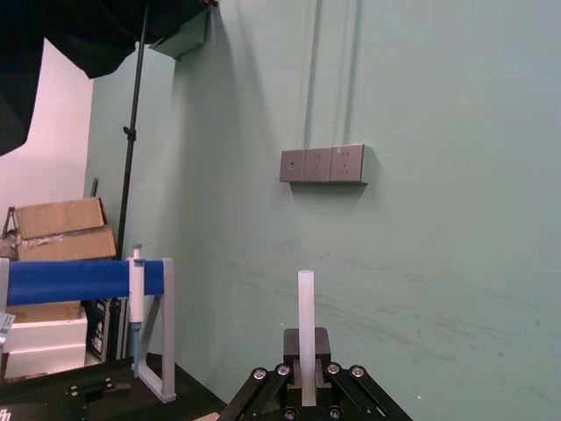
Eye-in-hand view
How far off is the surface at (458, 378) from whoever took this picture? Report lengths in cm. No need to be exact. -> Depth: 64cm.
please estimate depth for the surface at (169, 310)
Report lengths in cm. No need to be exact. -> I'd say 70cm.
How far is the surface at (59, 145) to the surface at (169, 310)? Report lengths in cm. No need to be exact. -> Just about 212cm.
Which one is more in the foreground, the surface at (42, 86) or the surface at (244, 115)? -> The closer one is the surface at (244, 115).
How far off is the surface at (72, 91) from the surface at (242, 46)? Report lengths in cm. No need to be exact. -> About 173cm.
Distance of the surface at (72, 91) from the lens? Report lengths in cm. No need to be exact. -> I'd say 229cm.
From where the camera stands, is the surface at (59, 145) or the surface at (242, 46) closer? -> The surface at (242, 46) is the nearer one.
